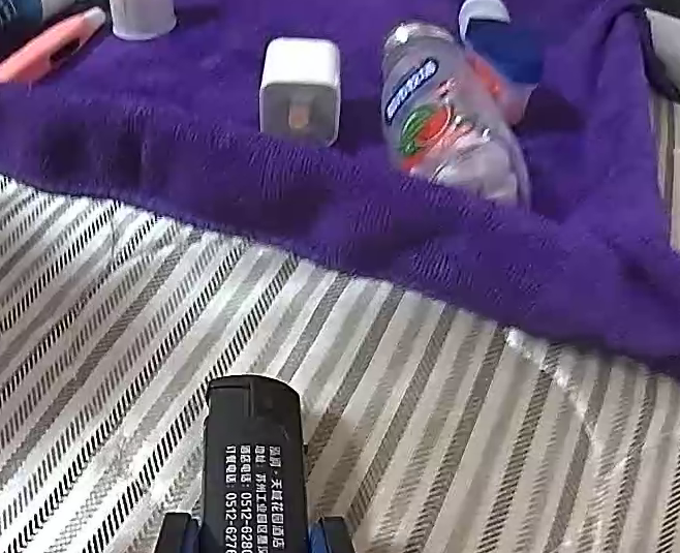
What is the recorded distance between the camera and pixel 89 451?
0.141m

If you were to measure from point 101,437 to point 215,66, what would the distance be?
0.163 m

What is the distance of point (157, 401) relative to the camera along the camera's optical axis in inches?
6.01

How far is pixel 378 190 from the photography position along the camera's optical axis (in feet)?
0.513

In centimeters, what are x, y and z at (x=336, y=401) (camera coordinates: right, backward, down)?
(-0.1, -15.8, 3.1)

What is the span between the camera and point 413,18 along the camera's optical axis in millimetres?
288

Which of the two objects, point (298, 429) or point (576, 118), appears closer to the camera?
point (298, 429)

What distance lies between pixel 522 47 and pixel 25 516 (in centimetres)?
21.5

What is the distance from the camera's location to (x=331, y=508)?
5.45 inches

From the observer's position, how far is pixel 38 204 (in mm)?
197

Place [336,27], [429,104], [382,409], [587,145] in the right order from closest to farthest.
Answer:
[382,409], [429,104], [587,145], [336,27]

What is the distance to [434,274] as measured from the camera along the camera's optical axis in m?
0.167

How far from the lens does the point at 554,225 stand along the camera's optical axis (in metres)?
0.150

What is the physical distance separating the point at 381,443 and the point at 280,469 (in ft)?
0.131

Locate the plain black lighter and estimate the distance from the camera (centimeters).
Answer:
(250, 549), 10.7 centimeters

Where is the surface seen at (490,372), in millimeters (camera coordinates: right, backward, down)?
(41, -168, 25)

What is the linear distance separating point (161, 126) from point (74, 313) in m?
0.058

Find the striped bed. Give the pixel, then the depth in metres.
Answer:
(605,549), 0.137 metres

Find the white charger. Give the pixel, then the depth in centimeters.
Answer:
(300, 89), 19.8 centimeters

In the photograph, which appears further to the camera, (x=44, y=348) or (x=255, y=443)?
(x=44, y=348)

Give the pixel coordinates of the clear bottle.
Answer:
(455,120)
